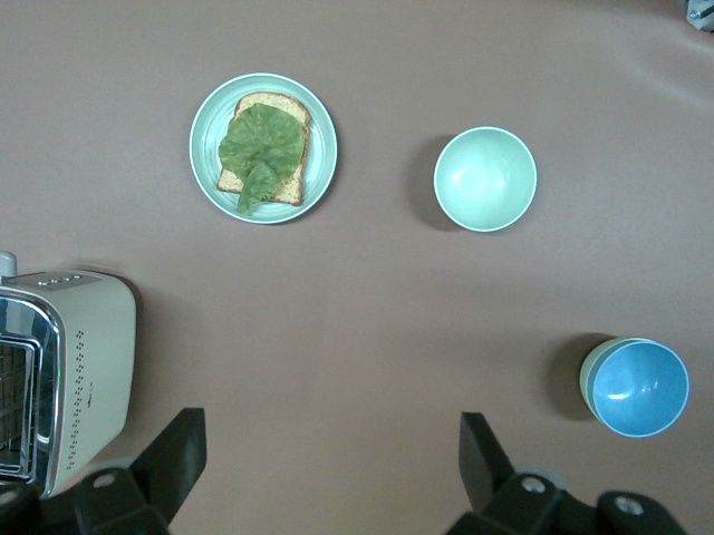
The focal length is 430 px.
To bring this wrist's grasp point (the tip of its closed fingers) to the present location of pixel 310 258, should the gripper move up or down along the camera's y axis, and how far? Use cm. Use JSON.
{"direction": "up", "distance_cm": 8.3}

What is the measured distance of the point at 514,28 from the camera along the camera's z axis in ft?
1.95

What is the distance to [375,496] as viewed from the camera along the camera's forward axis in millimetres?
664

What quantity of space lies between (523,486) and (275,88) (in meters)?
0.59

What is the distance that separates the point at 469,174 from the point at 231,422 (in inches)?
19.91

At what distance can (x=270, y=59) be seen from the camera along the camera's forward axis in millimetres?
593

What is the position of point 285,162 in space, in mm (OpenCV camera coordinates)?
(-101, -147, 577)

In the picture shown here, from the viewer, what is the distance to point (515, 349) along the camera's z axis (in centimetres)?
64.3

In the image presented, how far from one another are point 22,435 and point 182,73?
48.6cm

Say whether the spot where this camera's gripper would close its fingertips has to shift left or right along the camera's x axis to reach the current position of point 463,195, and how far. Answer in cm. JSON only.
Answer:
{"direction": "right", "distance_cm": 15.6}

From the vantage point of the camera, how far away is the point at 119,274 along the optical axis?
2.041 ft

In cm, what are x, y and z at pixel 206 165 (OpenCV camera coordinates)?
(-21.2, -14.8, 59.5)

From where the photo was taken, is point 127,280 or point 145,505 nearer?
point 145,505

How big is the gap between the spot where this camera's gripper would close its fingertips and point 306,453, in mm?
540

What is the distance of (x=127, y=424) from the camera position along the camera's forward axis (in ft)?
2.12

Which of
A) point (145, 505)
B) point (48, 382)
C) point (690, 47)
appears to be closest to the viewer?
point (145, 505)

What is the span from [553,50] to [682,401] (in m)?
0.51

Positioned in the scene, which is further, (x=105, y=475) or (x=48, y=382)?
(x=48, y=382)

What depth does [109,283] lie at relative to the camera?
0.58m

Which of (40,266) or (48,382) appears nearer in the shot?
(48,382)

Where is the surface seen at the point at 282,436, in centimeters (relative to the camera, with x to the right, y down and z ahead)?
(-11.8, 24.9, 65.2)

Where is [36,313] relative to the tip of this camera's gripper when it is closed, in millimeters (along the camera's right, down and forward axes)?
(-329, -19, 283)

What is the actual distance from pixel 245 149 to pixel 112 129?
0.20 meters

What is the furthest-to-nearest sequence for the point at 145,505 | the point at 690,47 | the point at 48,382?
the point at 690,47, the point at 48,382, the point at 145,505

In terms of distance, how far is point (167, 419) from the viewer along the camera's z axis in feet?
2.12

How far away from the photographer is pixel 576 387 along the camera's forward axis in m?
0.65

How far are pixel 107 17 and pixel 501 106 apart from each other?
55.4 centimetres
